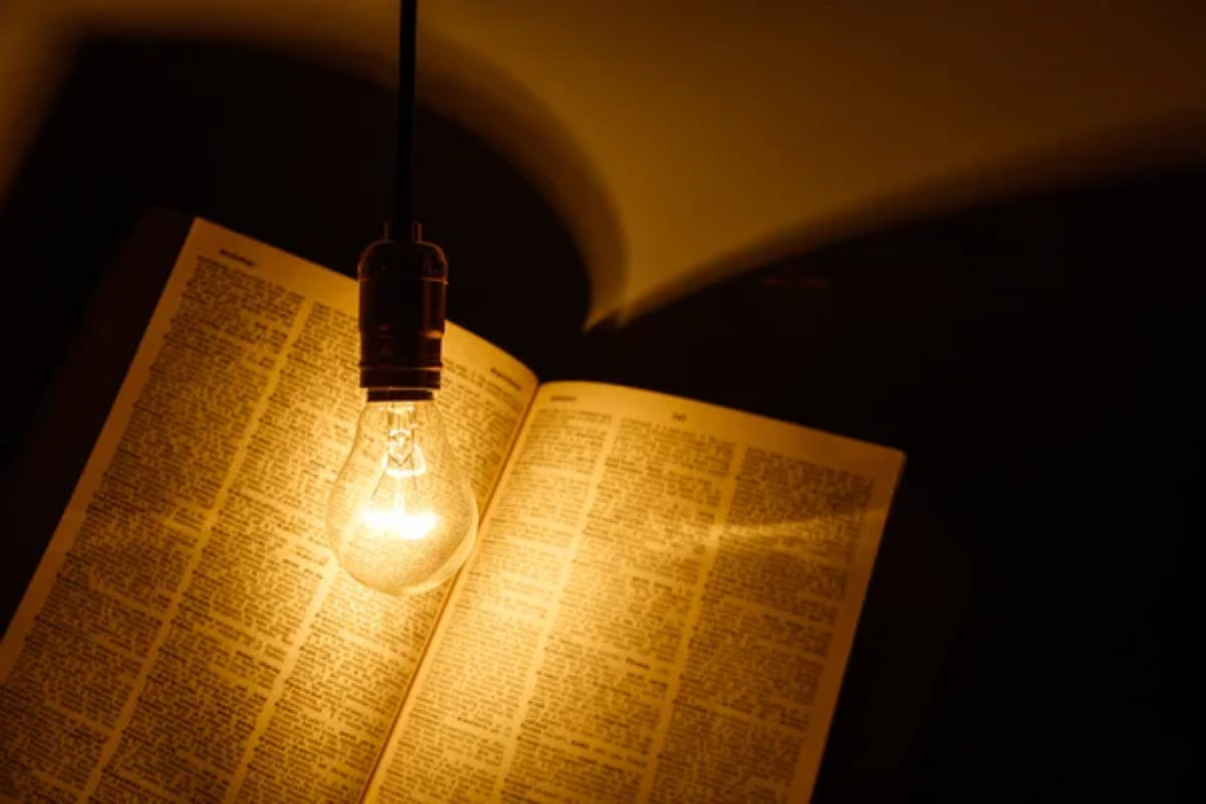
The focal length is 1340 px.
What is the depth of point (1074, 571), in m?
0.611
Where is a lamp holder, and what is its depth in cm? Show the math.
Position in the image: (403, 318)
Opposite edges: (398, 398), (413, 224)
Apparent span = √((413 - 398)² + (398 - 224)²) = 175 px
Physical span ≈ 6.6 cm
Depth = focal length · physical span / apparent span = 1340 · 6.6 / 175 = 50.5 cm
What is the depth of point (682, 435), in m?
0.617
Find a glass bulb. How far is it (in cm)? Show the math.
Position in the image: (400, 501)
Opposite edges: (398, 403), (403, 593)
Apparent span = √((403 - 398)² + (593 - 403)²) = 190 px
Physical span ≈ 7.9 cm
Depth = focal length · physical span / apparent span = 1340 · 7.9 / 190 = 55.7 cm
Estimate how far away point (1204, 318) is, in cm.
60.5
